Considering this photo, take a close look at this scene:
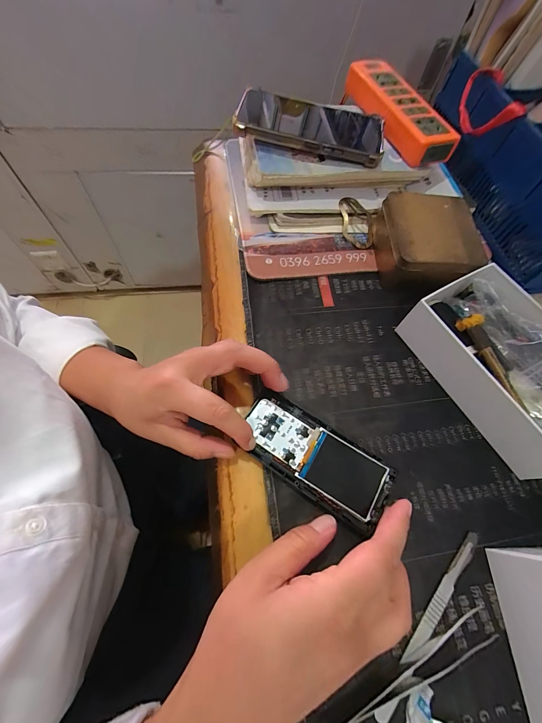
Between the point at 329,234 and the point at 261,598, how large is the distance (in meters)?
0.345

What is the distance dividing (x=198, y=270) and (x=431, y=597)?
3.642 ft

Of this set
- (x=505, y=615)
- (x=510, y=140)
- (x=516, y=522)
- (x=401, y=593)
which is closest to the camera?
(x=401, y=593)

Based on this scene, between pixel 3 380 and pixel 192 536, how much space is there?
1.440 feet

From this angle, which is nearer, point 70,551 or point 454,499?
point 70,551

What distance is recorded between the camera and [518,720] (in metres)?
0.187

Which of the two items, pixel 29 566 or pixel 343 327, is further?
pixel 343 327

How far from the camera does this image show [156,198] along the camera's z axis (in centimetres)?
87.3

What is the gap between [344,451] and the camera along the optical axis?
235mm

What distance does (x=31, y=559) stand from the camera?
16.4 centimetres

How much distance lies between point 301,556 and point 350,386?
0.479ft

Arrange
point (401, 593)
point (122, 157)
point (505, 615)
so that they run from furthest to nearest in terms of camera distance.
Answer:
point (122, 157) → point (505, 615) → point (401, 593)

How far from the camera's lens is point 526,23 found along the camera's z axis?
0.320 metres

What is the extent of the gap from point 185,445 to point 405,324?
231 mm

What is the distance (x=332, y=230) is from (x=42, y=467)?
0.356m

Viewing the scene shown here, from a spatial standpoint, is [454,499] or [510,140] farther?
[510,140]

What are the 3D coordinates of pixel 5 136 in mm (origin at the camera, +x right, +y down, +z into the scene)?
(-605, -512, 676)

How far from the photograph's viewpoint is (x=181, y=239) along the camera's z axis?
0.996 meters

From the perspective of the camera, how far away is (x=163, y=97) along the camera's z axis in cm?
80.8

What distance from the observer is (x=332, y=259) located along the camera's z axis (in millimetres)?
333

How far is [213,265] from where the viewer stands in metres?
0.335

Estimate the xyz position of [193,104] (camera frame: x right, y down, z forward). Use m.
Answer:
(-0.219, -0.729, 0.843)

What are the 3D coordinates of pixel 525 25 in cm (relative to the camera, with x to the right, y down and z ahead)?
(27.5, -36.3, 32.1)
